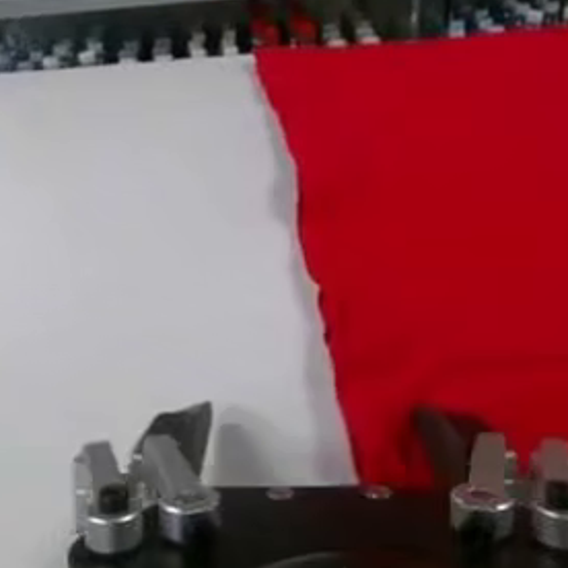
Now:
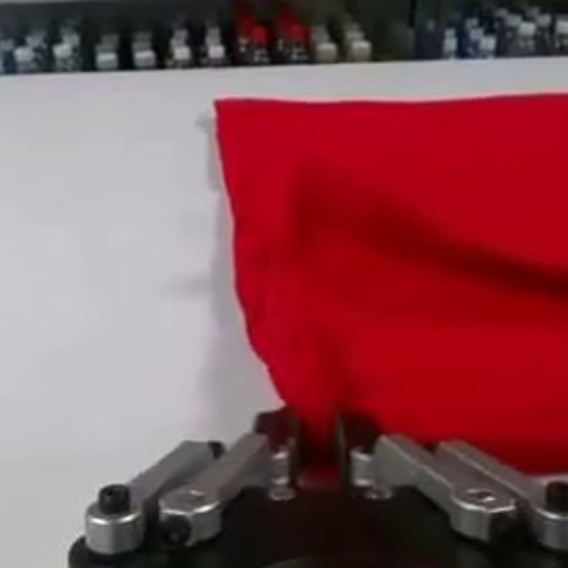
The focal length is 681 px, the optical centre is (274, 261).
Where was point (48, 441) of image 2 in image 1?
[20, 350]
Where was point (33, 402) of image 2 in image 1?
[12, 324]
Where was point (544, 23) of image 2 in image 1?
[552, 10]
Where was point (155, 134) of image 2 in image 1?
[139, 119]
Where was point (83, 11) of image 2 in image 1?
[106, 20]
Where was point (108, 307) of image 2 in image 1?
[79, 255]
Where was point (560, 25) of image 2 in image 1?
out of view
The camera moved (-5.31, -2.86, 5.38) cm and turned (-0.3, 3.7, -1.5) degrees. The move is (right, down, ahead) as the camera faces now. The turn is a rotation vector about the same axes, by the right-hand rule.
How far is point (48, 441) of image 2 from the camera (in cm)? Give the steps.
Match in image 1: (20, 350)
Lens distortion: small
Corrected for the turn = (20, 350) rotated by (0.3, -3.7, 1.5) degrees = (-33, 341)
Parallax in y = 341 - 441 = -100 px
Pixels from centre = 341 - 261 = 80 px
Depth = (focal length × move down - pixels from centre × move ahead) / parallax = (681 × (-2.86) - 80 × 5.38) / (-100) = (-1947.66 - 430.4) / (-100) = -2378.06 / (-100) = 23.8 cm
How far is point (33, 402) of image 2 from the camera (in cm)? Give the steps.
Match in image 1: (12, 324)
Lens distortion: small
Corrected for the turn = (12, 324) rotated by (0.3, -3.7, 1.5) degrees = (-41, 314)
Parallax in y = 314 - 402 = -88 px
Pixels from centre = 314 - 261 = 53 px
Depth = (focal length × move down - pixels from centre × move ahead) / parallax = (681 × (-2.86) - 53 × 5.38) / (-88) = (-1947.66 - 285.14) / (-88) = -2232.8 / (-88) = 25.4 cm
